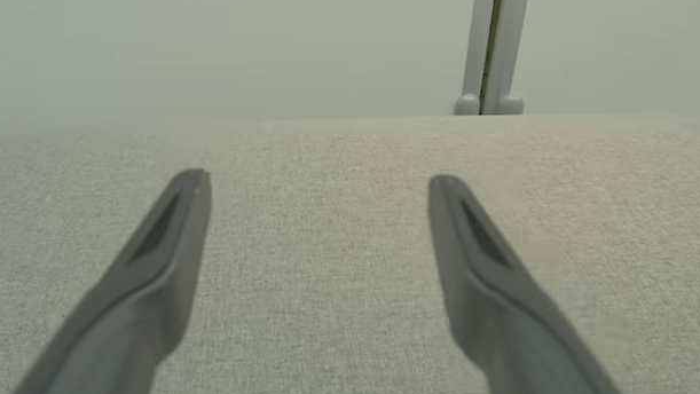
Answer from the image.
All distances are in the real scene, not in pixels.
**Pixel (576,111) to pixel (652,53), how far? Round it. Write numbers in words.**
fourteen centimetres

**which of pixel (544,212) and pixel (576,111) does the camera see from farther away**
pixel (576,111)

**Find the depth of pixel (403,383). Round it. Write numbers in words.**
twenty-six centimetres

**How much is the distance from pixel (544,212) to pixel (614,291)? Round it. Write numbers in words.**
seven centimetres

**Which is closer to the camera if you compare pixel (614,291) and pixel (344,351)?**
pixel (344,351)

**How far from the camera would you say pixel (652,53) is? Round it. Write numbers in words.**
ninety centimetres

